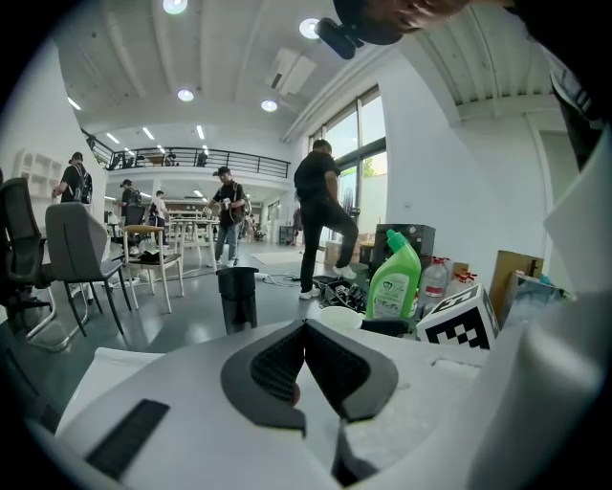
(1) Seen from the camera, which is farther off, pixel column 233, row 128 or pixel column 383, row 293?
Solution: pixel column 233, row 128
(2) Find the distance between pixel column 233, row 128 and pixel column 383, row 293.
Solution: roughly 22.4 ft
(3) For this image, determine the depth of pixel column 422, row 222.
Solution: roughly 5.8 ft
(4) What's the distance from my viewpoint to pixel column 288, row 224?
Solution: roughly 18.9 ft
